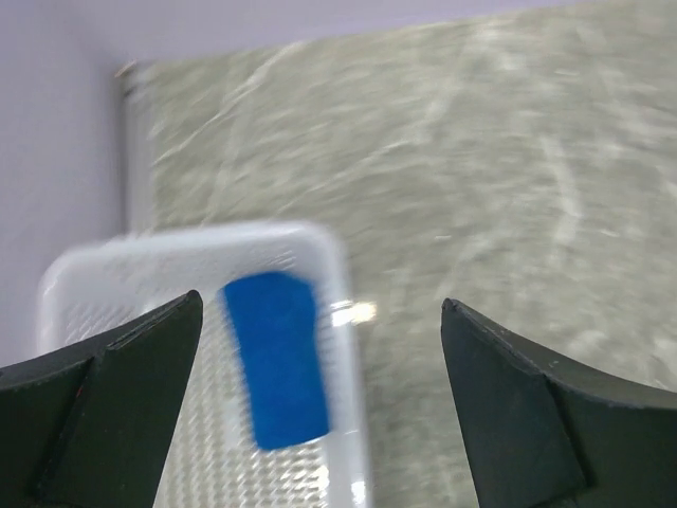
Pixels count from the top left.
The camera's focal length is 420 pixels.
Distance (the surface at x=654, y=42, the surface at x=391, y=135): 33 cm
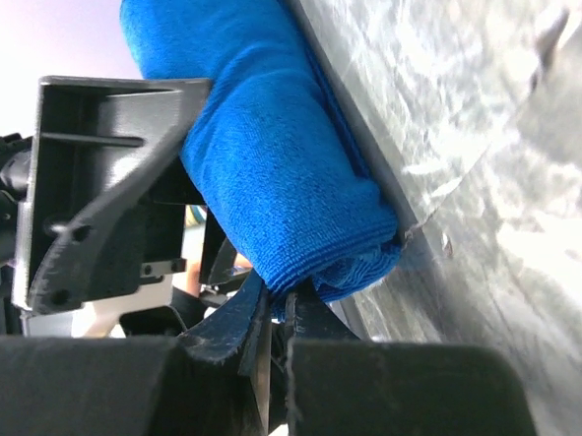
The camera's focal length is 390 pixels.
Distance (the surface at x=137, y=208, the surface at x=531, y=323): 18 cm
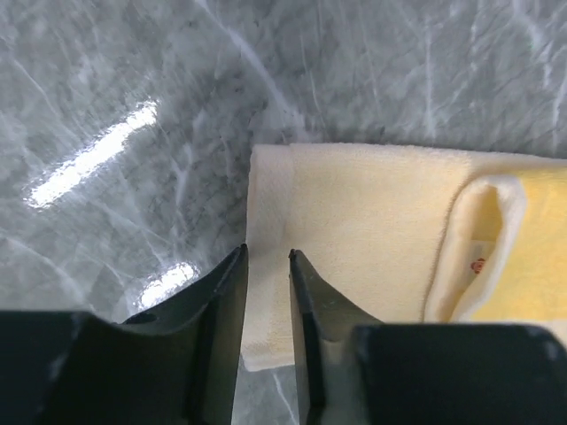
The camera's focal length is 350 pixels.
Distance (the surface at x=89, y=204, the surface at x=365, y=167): 12 cm
